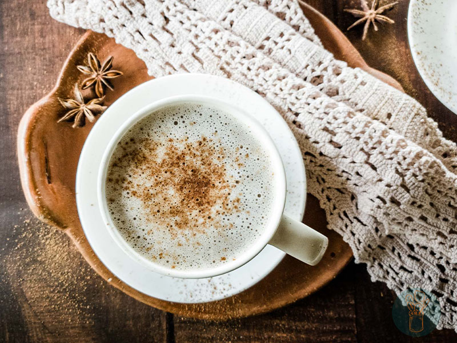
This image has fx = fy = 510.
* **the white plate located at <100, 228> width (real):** 5 in.
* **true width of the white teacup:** 3 in.
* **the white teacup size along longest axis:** 5 in.
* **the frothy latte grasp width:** 3 in.
